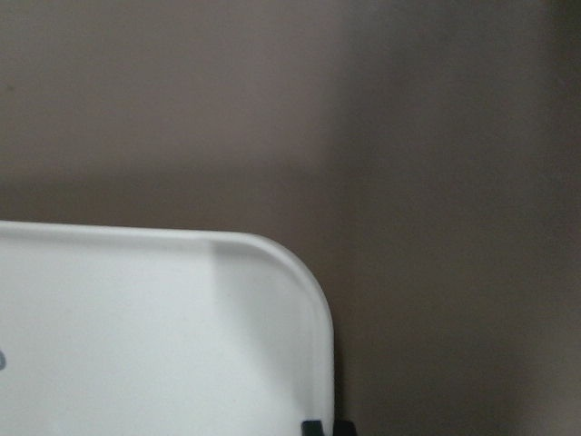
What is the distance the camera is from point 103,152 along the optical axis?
0.747 ft

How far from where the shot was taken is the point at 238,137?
0.205 metres

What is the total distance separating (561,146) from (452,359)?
0.100 meters

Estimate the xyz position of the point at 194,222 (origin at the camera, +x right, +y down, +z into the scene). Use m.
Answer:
(-0.050, 0.003, 0.216)

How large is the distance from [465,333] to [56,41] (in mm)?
257

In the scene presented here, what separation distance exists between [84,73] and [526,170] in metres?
0.223

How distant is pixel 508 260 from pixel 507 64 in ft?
0.263

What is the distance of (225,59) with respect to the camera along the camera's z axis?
0.668 feet

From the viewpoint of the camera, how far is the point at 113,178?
0.746 ft

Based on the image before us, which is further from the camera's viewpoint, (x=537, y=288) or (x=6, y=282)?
(x=6, y=282)

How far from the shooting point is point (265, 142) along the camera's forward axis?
0.201 metres

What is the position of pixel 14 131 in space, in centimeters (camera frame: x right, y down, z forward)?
(-16.2, -5.0, 24.4)

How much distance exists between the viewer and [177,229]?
0.219 meters

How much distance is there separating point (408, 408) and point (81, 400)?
154 mm

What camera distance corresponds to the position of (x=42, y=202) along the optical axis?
9.55 inches

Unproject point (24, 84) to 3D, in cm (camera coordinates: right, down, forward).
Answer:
(-15.3, -7.6, 23.9)

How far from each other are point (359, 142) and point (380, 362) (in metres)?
0.102

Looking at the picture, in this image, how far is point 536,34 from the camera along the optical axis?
0.166 meters

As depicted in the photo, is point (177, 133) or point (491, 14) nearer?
point (491, 14)

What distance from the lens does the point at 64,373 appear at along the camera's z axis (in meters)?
0.196

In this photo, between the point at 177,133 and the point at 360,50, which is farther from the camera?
the point at 177,133
